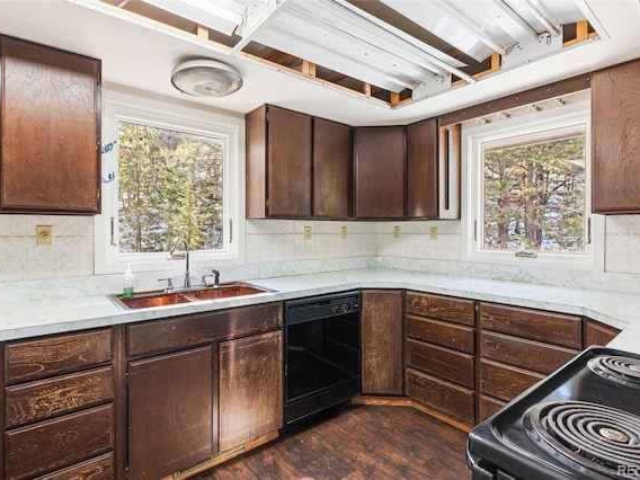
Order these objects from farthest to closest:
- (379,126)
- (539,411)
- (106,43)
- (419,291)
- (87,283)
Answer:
(379,126) → (419,291) → (87,283) → (106,43) → (539,411)

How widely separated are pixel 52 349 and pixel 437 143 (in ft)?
8.94

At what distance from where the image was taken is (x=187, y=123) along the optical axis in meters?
2.59

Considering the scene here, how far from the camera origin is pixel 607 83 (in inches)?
76.7

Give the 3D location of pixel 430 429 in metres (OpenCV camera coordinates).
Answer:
(0.73, 1.24, 2.33)

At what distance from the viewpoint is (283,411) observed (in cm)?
224

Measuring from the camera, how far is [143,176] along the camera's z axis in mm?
2432

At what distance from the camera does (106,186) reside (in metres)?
2.26

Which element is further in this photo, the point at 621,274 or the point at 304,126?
the point at 304,126

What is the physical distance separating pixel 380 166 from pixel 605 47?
162 cm

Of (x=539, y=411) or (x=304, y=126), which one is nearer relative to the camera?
(x=539, y=411)

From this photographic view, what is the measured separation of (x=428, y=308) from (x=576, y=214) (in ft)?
3.93

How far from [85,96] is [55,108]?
6.0 inches

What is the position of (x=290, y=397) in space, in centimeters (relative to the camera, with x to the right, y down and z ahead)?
(-19, 99, 227)

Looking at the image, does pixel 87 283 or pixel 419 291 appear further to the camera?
pixel 419 291

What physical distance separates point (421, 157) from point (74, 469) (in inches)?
113

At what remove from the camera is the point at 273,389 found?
220cm

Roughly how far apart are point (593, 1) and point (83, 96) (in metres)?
2.37

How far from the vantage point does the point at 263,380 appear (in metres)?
2.16

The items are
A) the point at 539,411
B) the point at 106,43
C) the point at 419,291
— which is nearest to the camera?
the point at 539,411

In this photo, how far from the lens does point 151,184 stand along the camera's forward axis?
2464mm

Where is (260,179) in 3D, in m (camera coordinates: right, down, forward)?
(-0.43, -0.44, 2.65)

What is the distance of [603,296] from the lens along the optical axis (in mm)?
2033
